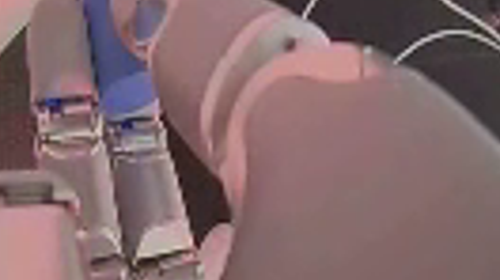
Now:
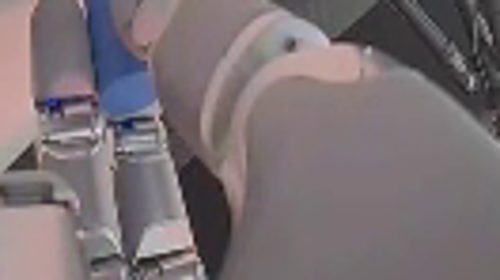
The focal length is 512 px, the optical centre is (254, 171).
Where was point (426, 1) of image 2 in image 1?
out of view
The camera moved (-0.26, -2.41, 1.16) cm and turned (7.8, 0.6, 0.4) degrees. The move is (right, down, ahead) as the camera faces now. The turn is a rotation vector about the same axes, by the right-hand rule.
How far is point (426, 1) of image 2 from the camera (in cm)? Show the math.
In image 1: out of view, so can't triangulate
Estimated depth ≈ 71.5 cm
